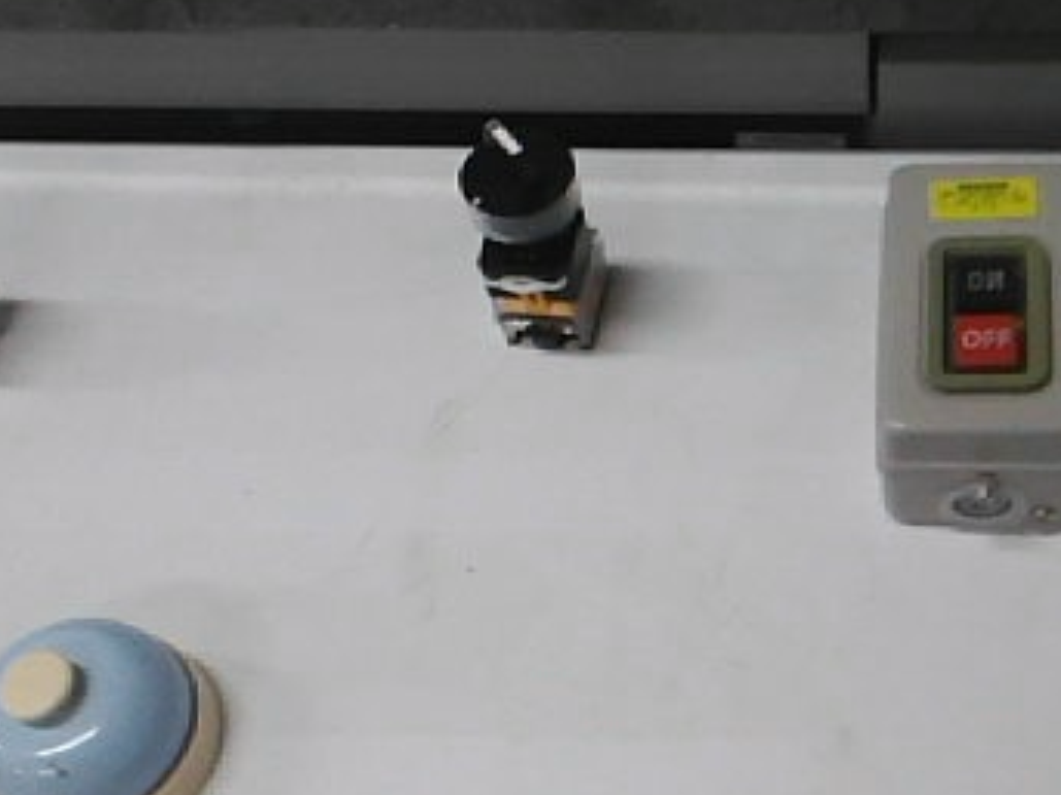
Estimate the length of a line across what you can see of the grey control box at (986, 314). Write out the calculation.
Physical size: about 10.6 cm
Edges: (986, 168), (986, 530)
Apparent size = 530 - 168 = 362 px
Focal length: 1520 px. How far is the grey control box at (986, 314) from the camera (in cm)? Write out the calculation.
Depth = focal length * physical size / apparent size = 1520 * 10.6 / 362 = 44.5 cm
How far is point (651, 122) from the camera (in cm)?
53.7
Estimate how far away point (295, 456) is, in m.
0.478
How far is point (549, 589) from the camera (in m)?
0.443
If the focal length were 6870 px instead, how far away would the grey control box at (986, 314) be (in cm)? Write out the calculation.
Depth = focal length * physical size / apparent size = 6870 * 10.6 / 362 = 201.2 cm
